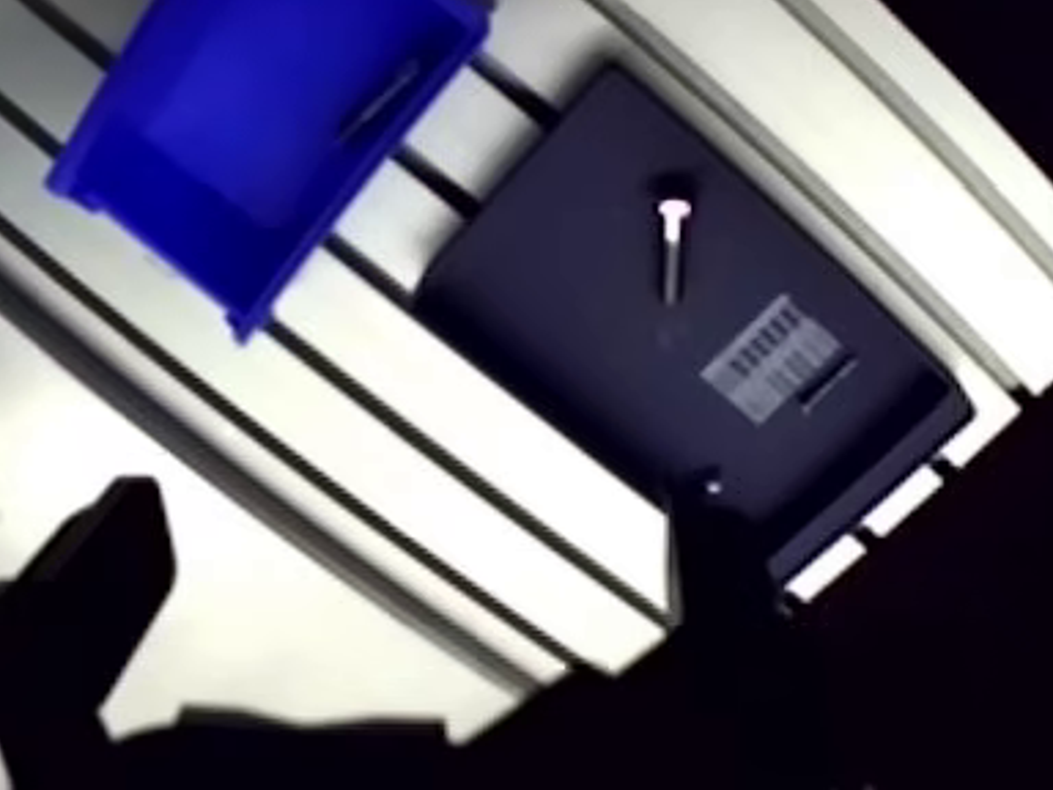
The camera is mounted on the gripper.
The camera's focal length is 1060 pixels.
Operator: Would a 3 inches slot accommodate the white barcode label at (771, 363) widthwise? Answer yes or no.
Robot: yes
